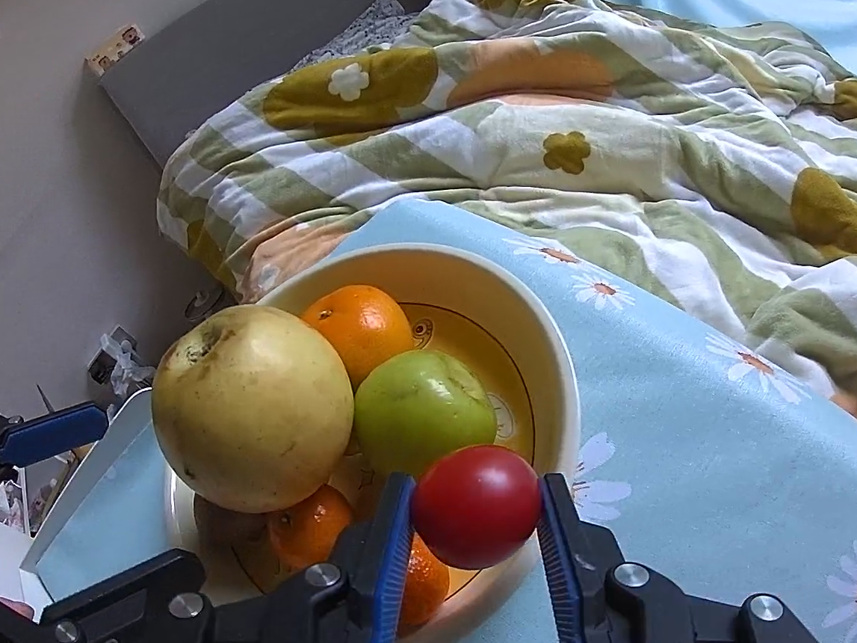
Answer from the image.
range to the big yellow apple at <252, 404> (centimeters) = 11.9
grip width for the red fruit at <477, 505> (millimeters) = 32
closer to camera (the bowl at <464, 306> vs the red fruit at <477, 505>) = red fruit
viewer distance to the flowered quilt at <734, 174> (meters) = 0.449
